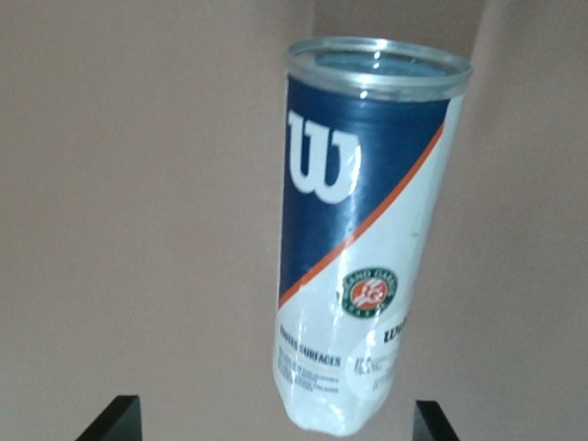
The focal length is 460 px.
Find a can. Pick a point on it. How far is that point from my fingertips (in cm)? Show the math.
Where the fingertips would meet: pixel (277, 426), depth ~ 16.4 cm
Can: pixel (356, 222), depth ~ 18.6 cm
Forward = object depth - fingertip depth = 18.6 - 16.4 = 2.2 cm
Right of the fingertips ~ 3.0 cm
Down from the fingertips ~ -7.4 cm
Distance = sqrt(forward**2 + right**2 + down**2) = sqrt(2.2**2 + 3.0**2 + (-7.4)**2) = 8.3 cm
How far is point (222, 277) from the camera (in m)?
0.313
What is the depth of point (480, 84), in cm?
21.8
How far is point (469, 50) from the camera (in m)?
0.211
